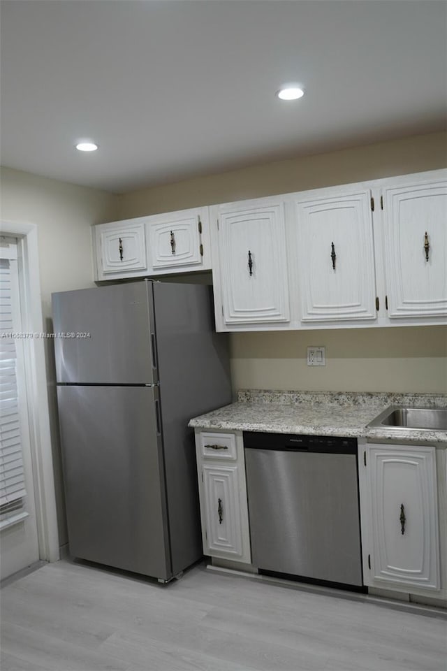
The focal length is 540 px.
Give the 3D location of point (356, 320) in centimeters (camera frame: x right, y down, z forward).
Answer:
(71, -8, 288)

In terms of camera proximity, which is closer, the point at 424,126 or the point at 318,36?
the point at 318,36

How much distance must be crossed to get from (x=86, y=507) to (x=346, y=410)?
165 centimetres

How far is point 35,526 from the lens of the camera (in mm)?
3381

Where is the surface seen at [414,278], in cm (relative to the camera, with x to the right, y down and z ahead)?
(96, -29, 271)

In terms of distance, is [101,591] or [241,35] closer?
[241,35]

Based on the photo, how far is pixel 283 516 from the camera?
2.86 meters

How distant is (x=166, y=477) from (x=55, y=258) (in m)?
1.57

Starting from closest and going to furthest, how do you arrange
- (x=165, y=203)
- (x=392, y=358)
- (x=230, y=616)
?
1. (x=230, y=616)
2. (x=392, y=358)
3. (x=165, y=203)

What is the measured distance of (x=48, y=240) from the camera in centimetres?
343

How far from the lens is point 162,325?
297cm

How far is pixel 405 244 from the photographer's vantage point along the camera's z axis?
8.90 ft

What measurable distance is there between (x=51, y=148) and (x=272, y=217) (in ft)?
4.08

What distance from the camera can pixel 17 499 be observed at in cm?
325

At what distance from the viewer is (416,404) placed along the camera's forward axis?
10.0 ft

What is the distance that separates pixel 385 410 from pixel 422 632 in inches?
43.3

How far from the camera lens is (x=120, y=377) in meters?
3.03

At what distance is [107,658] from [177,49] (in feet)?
8.16

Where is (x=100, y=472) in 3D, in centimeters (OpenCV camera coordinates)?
(-72, 80, 316)

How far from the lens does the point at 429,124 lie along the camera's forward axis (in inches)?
111

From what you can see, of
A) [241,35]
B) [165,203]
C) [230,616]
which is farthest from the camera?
[165,203]

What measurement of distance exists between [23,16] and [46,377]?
7.19ft

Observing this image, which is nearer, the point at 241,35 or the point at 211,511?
the point at 241,35
